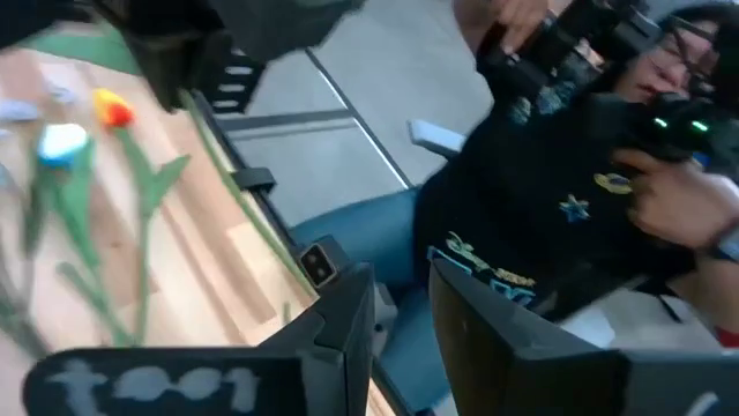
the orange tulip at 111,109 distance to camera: 413 millimeters
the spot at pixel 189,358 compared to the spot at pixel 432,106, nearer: The spot at pixel 189,358
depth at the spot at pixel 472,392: 74 millimeters
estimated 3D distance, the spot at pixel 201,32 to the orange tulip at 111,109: 309 millimeters
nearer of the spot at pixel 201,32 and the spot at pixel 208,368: The spot at pixel 208,368
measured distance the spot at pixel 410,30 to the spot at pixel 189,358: 4070 millimeters
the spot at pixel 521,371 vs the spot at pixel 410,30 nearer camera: The spot at pixel 521,371
